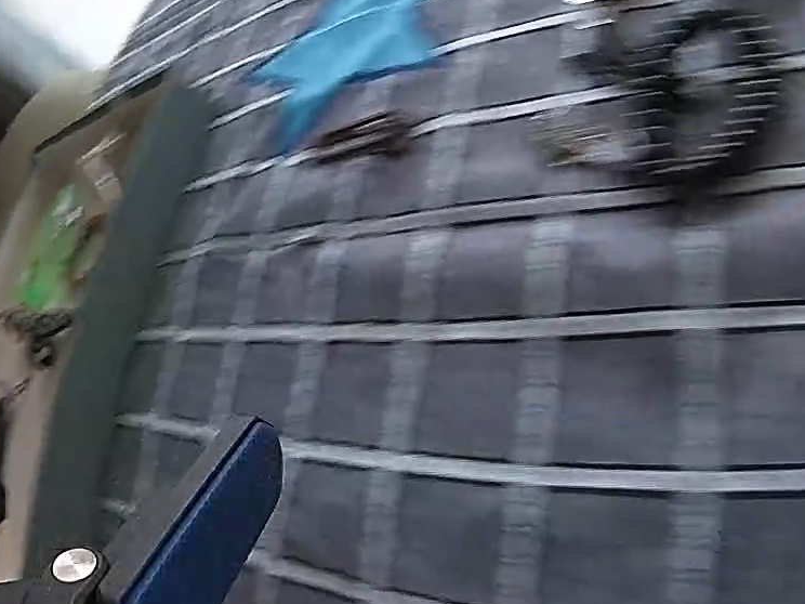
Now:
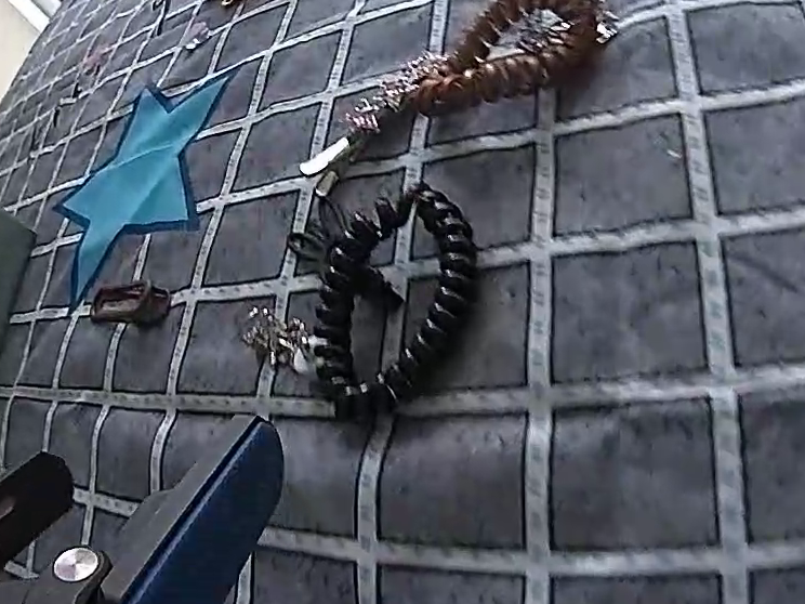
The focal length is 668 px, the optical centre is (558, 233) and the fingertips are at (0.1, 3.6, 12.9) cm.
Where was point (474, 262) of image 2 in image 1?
[778, 65]
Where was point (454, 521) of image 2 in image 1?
[783, 280]
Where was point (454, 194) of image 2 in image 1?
[755, 13]
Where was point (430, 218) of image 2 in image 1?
[739, 31]
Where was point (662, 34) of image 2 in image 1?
out of view
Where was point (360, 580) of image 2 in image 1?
[691, 351]
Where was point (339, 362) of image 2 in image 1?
[665, 148]
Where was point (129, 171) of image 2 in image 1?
[341, 33]
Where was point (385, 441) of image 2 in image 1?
[708, 217]
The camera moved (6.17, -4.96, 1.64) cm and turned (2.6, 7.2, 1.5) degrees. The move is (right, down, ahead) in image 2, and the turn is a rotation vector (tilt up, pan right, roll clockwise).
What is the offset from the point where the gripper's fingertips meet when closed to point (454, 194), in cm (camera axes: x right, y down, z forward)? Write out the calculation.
Match in image 1: (755, 13)
Lens distortion: large, but it mostly cancels out here
With the camera's turn undone = (755, 13) rotated by (-2.6, -7.2, -1.5) degrees = (659, 48)
Disparity in x = 659 - 454 = 205 px
Pixels from centre = 659 - 558 = 101 px
Depth = (focal length · move right - pixels from centre · move ahead) / disparity = (668 · 6.17 - 101 · 1.64) / 205 = (4121.56 - 165.64) / 205 = 3955.92 / 205 = 19.3 cm
Right of the camera = (x - centre x) · depth / focal length = (454 - 558) · 19.3 / 668 = -3.0 cm
Down from the camera = (y - centre y) · depth / focal length = (194 - 233) · 19.3 / 668 = -1.1 cm
From the fingertips = (right, down, depth) - fingertips = (-3.0, -1.1, 19.3) - (0.1, 3.6, 12.9) = (-3.1, -4.7, 6.4) cm
Would closing now pinch that exact spot? no
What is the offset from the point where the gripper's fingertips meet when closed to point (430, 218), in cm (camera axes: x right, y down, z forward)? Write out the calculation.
Match in image 1: (739, 31)
Lens distortion: small
With the camera's turn undone = (739, 31) rotated by (-2.6, -7.2, -1.5) degrees = (645, 65)
Disparity in x = 645 - 430 = 215 px
Pixels from centre = 645 - 558 = 87 px
Depth = (focal length · move right - pixels from centre · move ahead) / disparity = (668 · 6.17 - 87 · 1.64) / 215 = (4121.56 - 142.68) / 215 = 3978.88 / 215 = 18.5 cm
Right of the camera = (x - centre x) · depth / focal length = (430 - 558) · 18.5 / 668 = -3.5 cm
Down from the camera = (y - centre y) · depth / focal length = (218 - 233) · 18.5 / 668 = -0.4 cm
From the fingertips = (right, down, depth) - fingertips = (-3.5, -0.4, 18.5) - (0.1, 3.6, 12.9) = (-3.6, -4.0, 5.6) cm
Would closing now pinch that exact spot? no
